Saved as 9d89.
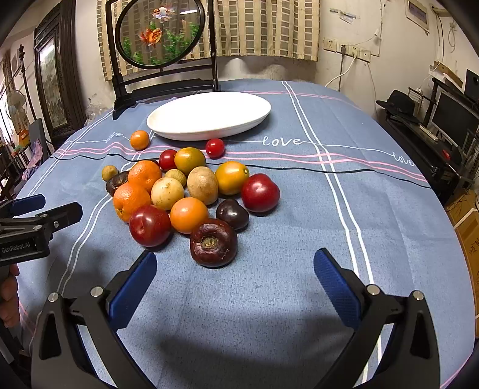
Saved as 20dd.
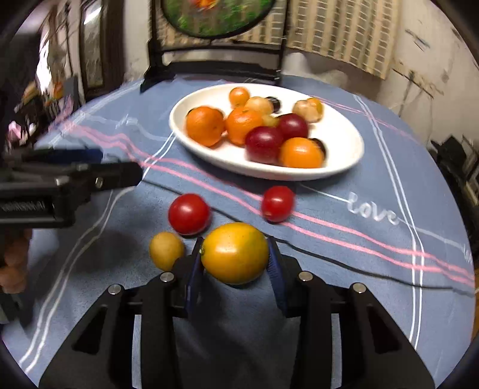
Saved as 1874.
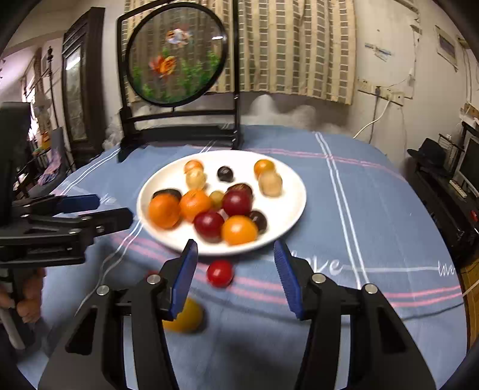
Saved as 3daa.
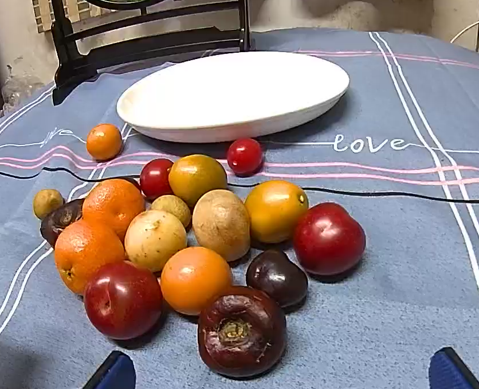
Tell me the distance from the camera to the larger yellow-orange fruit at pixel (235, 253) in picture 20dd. around 3.7 inches
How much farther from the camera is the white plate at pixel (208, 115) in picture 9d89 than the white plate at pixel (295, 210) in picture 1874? 5.9 inches
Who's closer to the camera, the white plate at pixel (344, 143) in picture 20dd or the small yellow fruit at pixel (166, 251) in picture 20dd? the small yellow fruit
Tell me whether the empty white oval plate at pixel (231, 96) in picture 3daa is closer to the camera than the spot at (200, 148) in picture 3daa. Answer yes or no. no
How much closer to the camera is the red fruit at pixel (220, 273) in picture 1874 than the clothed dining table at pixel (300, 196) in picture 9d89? 1.4 inches
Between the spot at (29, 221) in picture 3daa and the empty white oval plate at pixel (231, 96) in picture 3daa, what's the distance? around 10.4 inches
